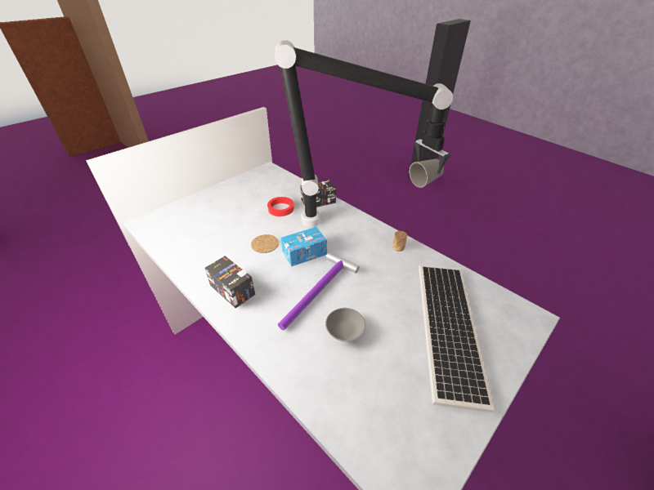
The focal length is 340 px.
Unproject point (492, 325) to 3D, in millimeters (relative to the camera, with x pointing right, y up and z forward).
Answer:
(447, -217, 912)

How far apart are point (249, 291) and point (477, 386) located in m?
0.62

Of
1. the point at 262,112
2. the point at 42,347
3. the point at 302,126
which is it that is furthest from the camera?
the point at 42,347

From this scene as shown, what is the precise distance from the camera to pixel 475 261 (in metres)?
2.11

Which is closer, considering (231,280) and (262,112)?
(231,280)

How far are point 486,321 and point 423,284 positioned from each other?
0.19 m

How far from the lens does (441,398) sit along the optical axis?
29.35 inches

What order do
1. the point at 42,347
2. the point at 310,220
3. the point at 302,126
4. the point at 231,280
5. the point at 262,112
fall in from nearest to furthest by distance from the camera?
the point at 231,280 → the point at 302,126 → the point at 310,220 → the point at 262,112 → the point at 42,347

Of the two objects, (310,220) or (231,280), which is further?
(310,220)

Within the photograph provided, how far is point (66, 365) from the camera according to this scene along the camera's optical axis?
1.57 m

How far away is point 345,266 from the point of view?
1.06m

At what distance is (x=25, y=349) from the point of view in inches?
64.23

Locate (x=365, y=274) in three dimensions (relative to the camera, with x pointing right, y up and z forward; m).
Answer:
(0.121, -0.093, 1.052)

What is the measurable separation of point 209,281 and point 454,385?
0.71 m

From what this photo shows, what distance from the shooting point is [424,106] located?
247.8 cm

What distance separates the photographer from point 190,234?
3.920ft

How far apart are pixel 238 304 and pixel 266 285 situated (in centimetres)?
10.6

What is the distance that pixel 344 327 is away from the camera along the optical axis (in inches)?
35.37

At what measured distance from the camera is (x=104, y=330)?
5.624 ft

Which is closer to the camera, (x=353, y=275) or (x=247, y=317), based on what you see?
(x=247, y=317)

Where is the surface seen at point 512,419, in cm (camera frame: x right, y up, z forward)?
(76.7, -72.3, 139.8)

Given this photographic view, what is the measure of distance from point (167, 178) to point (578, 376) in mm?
1967

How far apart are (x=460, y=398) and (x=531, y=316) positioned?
14.23 inches
